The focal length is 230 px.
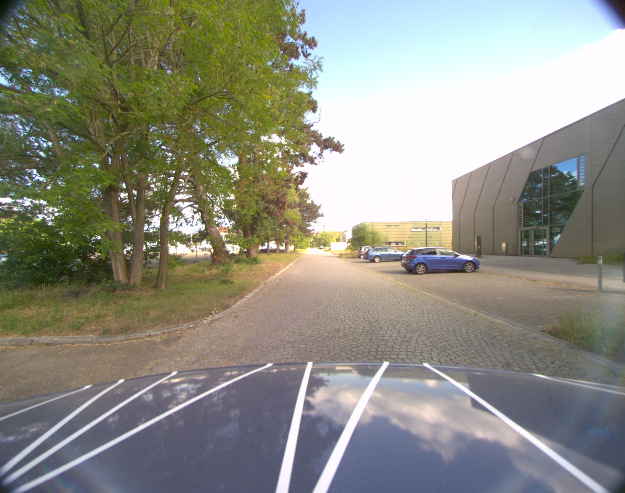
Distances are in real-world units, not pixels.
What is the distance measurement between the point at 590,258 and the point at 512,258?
456 centimetres

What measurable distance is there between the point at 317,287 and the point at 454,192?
97.0ft

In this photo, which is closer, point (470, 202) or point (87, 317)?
point (87, 317)

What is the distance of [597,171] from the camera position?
15.2m

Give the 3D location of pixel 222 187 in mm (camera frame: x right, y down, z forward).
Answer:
(-1599, -1036, 3987)

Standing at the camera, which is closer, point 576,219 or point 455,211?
point 576,219

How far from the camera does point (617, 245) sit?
560 inches

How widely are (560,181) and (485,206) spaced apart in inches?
1014

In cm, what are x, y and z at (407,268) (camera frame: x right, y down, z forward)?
(541, 127, 1287)

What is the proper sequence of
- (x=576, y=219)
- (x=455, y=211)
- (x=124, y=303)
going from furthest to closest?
(x=455, y=211) → (x=576, y=219) → (x=124, y=303)

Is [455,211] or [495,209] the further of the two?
[455,211]

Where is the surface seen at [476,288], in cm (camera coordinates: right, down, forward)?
(625, 162, 865)

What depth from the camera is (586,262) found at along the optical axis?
13.6 metres

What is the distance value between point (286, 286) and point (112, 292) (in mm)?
5754

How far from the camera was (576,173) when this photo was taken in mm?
16325

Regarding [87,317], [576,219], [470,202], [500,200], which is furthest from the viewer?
[470,202]

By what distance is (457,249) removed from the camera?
2983 centimetres

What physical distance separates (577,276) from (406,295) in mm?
9010

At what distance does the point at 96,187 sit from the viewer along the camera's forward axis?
285 cm

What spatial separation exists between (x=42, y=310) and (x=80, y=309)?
1.12 meters

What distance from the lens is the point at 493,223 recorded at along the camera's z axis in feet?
78.4

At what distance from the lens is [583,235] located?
16058 millimetres

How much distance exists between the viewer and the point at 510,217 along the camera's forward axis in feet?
71.8
